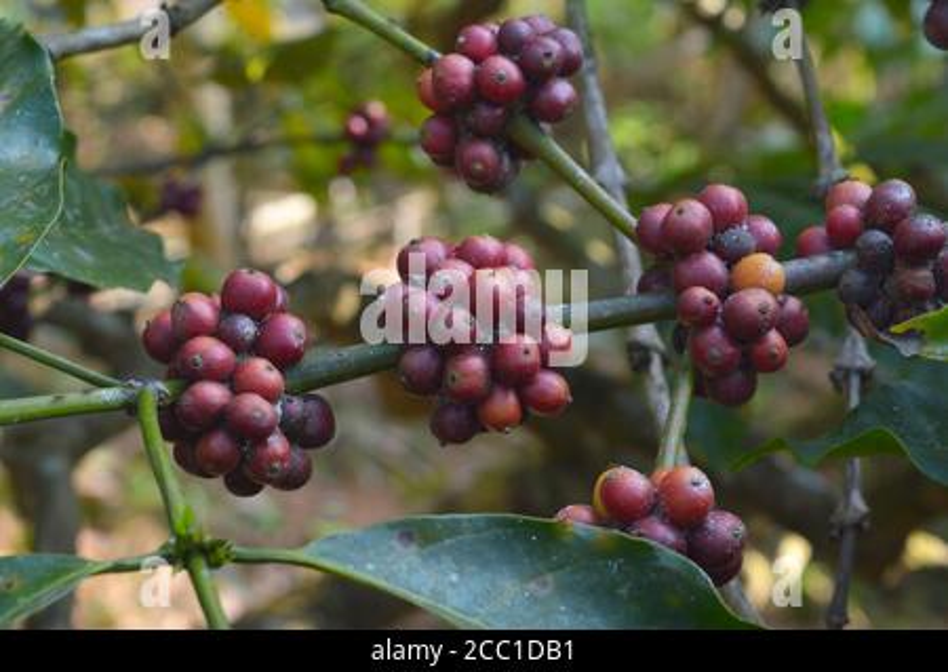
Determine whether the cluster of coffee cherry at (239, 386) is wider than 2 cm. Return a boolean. True
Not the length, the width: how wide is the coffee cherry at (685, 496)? Around 1.2 cm across.
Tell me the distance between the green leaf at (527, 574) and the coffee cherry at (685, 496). 4.0 cm or so.
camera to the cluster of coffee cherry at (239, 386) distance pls Its depth is about 48.9 cm.
